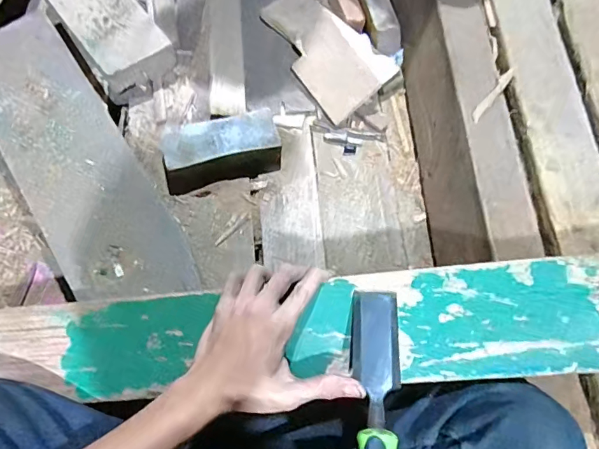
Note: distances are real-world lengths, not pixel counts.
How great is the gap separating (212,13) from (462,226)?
536mm

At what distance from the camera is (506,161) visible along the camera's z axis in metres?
0.551

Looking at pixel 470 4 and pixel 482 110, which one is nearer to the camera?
pixel 482 110

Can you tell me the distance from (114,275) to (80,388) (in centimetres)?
14.2

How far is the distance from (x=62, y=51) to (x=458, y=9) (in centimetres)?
53.8

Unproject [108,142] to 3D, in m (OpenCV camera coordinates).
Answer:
(-0.245, -0.104, 0.568)

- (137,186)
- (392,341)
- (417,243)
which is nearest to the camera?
(392,341)

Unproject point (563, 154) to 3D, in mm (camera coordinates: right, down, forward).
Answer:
(305, -79, 560)

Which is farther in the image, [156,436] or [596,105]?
[596,105]

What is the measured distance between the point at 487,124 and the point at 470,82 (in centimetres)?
6.3

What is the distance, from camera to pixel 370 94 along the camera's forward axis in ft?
2.271

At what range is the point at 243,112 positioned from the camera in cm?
66.6

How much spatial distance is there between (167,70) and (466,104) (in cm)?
43.8

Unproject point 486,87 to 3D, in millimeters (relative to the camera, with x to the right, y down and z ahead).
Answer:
(227, -165, 590)

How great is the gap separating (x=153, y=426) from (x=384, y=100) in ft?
1.940

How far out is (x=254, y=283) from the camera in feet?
1.336

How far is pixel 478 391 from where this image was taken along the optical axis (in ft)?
1.258

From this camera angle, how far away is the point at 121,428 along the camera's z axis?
33.5cm

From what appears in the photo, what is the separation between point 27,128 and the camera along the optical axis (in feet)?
1.894

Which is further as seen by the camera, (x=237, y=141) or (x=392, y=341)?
(x=237, y=141)

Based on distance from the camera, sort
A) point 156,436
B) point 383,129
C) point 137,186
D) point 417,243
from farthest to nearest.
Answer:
1. point 383,129
2. point 417,243
3. point 137,186
4. point 156,436

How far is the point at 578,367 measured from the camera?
0.381 meters

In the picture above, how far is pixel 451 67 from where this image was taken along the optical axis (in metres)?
0.605
